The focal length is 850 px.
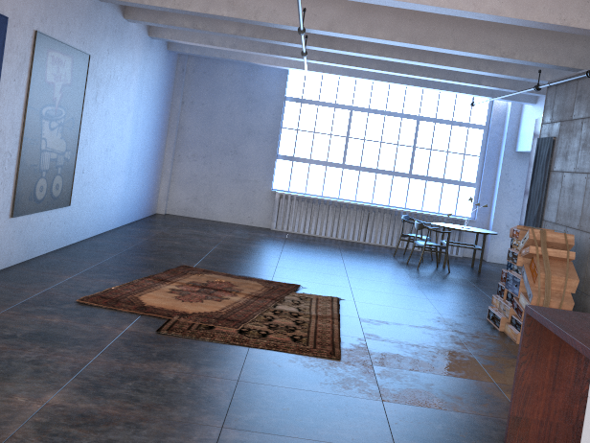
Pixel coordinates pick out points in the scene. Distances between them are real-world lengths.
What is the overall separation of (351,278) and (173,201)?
24.0 ft

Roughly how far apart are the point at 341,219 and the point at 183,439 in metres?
14.0

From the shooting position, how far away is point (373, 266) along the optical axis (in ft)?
48.8

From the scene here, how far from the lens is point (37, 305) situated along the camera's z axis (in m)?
8.06

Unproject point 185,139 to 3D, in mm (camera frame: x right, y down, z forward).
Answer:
(-2456, -1837, 19036)

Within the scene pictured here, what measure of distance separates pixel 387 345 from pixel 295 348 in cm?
117

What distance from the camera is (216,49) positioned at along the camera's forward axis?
17.3 m

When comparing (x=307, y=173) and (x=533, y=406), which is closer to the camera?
(x=533, y=406)

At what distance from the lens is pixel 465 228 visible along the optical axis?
16432 millimetres

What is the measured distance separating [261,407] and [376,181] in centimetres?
1359

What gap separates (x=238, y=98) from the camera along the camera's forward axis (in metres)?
18.9

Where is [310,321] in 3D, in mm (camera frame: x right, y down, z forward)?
(171, 1060, 9038)

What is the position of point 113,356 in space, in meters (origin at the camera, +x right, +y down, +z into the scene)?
(-1.40, 1.04, 6.66)

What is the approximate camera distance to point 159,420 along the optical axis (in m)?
5.33

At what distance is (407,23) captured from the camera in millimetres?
11477

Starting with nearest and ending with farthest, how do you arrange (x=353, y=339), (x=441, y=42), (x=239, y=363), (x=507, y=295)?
(x=239, y=363), (x=353, y=339), (x=507, y=295), (x=441, y=42)

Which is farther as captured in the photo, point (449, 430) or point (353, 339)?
point (353, 339)

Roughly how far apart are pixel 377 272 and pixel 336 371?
6.98m

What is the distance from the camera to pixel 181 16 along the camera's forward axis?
43.8 ft

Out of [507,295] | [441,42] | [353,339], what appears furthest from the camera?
[441,42]

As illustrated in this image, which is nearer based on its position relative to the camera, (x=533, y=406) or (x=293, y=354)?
(x=533, y=406)

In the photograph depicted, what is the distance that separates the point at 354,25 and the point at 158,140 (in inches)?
292

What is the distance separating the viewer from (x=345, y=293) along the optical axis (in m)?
11.3
